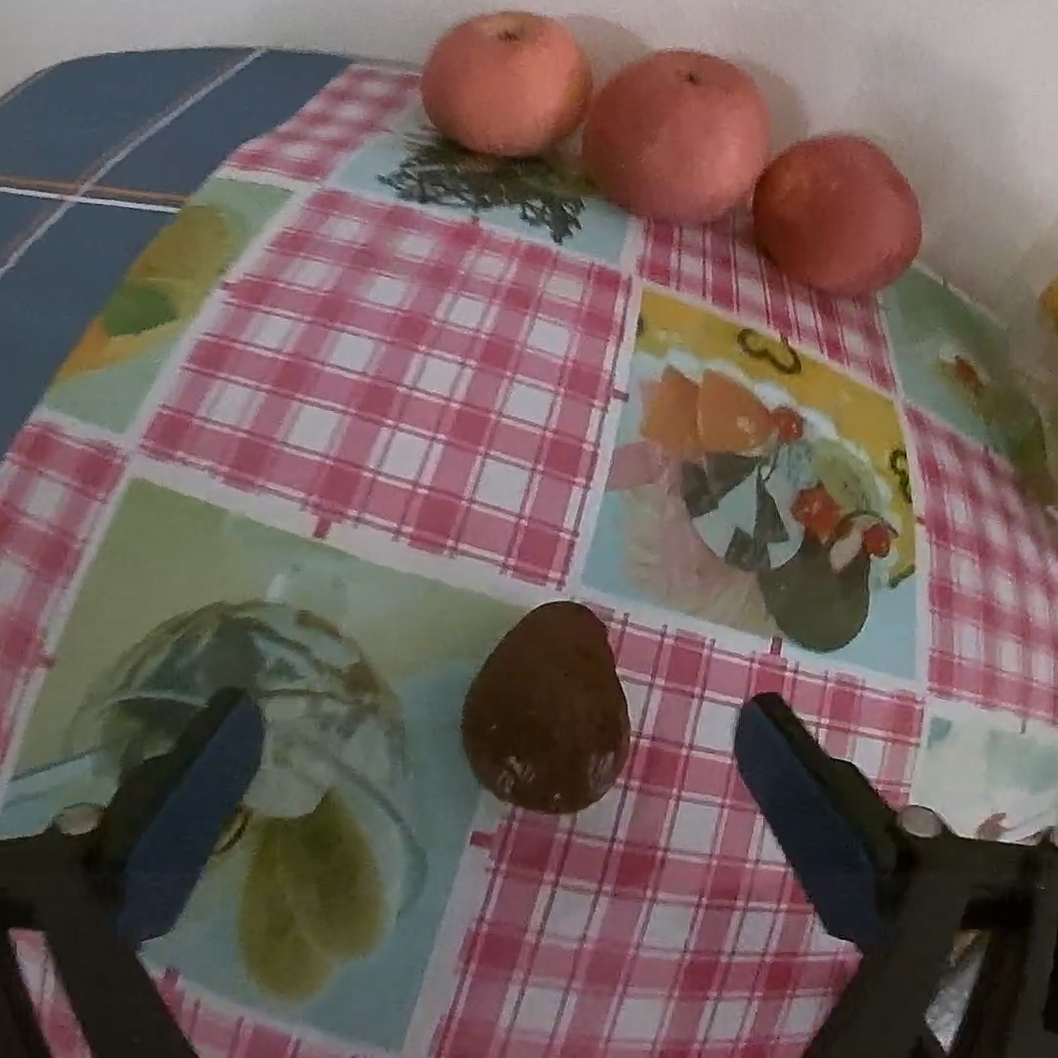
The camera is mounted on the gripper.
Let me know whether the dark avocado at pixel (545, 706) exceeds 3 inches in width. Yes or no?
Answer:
No.
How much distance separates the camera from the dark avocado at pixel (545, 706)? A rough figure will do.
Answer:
About 11 centimetres.
